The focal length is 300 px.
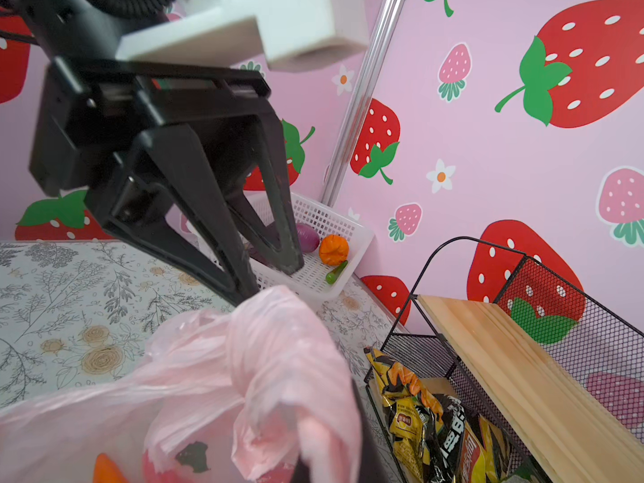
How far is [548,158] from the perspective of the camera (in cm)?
43.9

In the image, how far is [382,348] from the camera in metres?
0.427

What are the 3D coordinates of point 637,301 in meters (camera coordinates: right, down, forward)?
(0.405, 0.071, 0.365)

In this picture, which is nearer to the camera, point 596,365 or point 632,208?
point 632,208

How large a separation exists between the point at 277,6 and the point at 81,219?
644mm

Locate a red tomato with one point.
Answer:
(165,480)

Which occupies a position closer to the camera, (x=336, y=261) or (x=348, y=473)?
(x=348, y=473)

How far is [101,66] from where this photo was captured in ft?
0.346

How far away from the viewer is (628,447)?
270 mm

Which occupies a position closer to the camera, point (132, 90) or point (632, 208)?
point (132, 90)

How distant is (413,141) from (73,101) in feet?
2.050

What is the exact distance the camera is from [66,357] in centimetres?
36.2

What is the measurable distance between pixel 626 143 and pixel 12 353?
771mm

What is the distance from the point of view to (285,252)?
0.550ft

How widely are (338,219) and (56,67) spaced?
2.124 feet

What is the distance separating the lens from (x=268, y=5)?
3.43 inches

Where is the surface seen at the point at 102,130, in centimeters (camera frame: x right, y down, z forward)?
(-8.3, -4.0, 11.7)

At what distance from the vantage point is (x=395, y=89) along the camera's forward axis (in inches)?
26.34

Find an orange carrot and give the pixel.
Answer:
[109,480]
